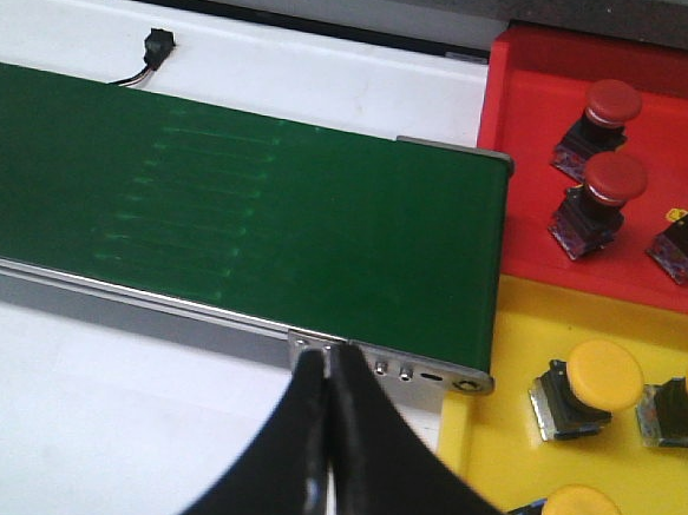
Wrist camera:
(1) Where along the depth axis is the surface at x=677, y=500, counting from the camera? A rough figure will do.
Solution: 0.34 metres
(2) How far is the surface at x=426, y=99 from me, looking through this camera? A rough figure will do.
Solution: 0.51 metres
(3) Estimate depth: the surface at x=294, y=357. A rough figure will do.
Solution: 0.34 metres
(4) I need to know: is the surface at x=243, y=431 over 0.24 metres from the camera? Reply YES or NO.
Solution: YES
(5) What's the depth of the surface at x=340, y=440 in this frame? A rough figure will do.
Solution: 0.09 metres
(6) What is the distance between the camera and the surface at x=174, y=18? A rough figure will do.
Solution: 0.55 metres
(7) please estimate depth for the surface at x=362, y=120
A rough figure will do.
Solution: 0.49 metres
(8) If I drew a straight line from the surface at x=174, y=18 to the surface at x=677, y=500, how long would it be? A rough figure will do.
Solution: 0.55 metres
